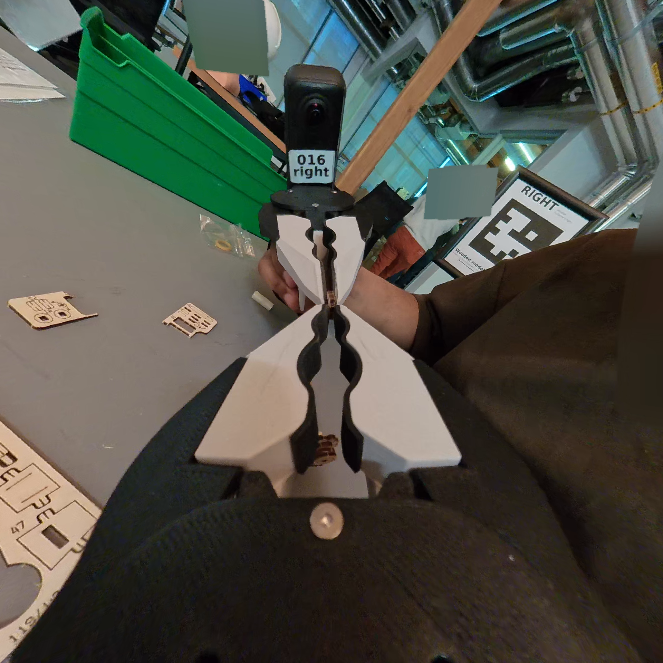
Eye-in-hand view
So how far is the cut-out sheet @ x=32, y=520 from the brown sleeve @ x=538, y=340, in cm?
It's about 36.9 cm.
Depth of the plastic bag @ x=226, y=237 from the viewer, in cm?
The camera is 36.3 cm from the plastic bag @ x=226, y=237.
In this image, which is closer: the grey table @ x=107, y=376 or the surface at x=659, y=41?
Going with the grey table @ x=107, y=376.
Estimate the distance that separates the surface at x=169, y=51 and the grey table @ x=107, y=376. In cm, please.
Looks like 442.5 cm.
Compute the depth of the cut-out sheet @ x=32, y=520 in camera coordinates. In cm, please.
Estimated at 10.2 cm.
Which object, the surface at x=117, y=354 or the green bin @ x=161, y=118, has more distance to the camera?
The green bin @ x=161, y=118 sits farther back.
